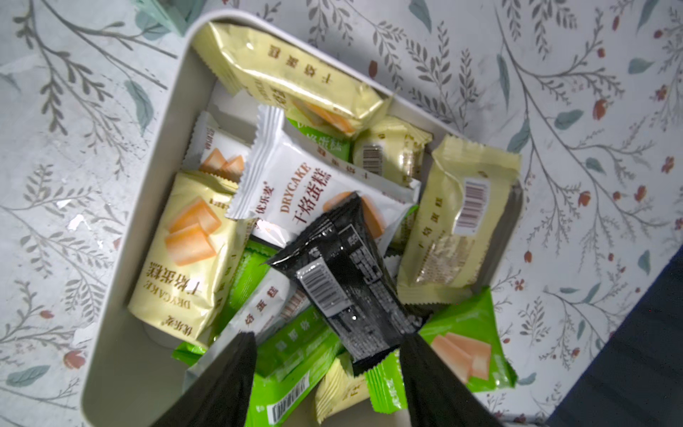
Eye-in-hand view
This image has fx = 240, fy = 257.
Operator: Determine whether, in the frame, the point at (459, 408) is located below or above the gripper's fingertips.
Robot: The point at (459, 408) appears below the gripper's fingertips in the frame.
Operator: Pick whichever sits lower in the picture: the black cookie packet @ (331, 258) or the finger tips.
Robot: The finger tips are lower in the picture.
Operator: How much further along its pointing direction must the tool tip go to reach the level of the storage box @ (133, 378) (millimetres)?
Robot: Close to 14 mm.
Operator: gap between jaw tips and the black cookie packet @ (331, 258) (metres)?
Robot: 0.032 m in a straight line.
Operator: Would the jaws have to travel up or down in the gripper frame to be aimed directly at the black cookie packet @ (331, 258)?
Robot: You'd move up.
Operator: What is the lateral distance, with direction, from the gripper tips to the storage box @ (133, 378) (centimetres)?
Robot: My estimate is 10.8 cm to the left.
